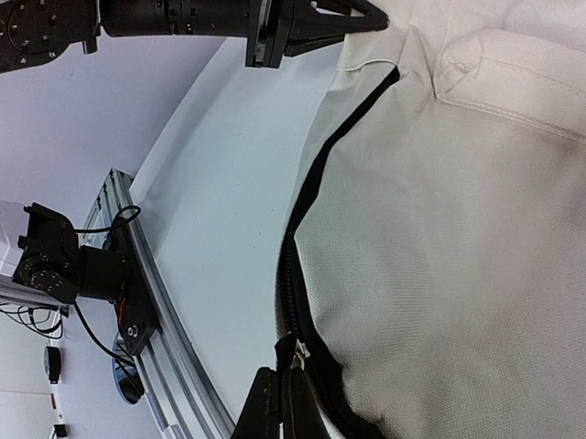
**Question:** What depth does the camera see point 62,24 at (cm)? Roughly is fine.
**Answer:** I'd say 13 centimeters.

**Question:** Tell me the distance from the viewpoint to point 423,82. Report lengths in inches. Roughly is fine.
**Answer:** That's 7 inches.

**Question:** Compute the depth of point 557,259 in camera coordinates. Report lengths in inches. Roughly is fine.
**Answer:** Point 557,259 sits about 5 inches away.

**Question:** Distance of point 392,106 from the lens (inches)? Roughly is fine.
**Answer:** The camera is 7 inches from point 392,106.

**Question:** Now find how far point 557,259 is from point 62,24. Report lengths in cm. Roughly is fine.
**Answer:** Approximately 30 centimeters.

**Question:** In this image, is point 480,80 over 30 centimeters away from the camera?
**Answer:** no

